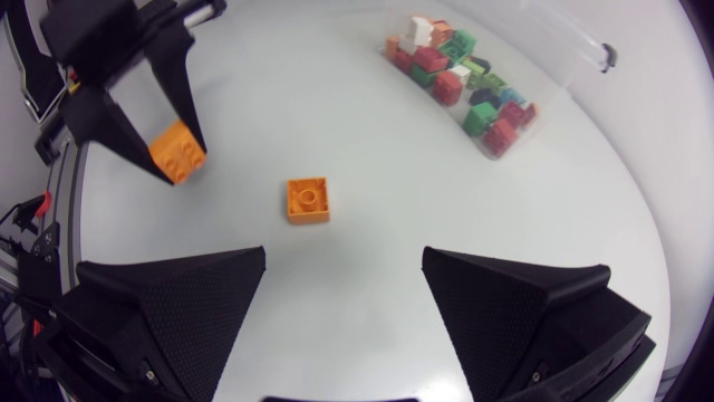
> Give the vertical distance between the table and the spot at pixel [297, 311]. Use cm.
0.0 centimeters
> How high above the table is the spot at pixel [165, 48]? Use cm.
14.2 centimeters
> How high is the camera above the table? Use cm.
19.7 centimeters
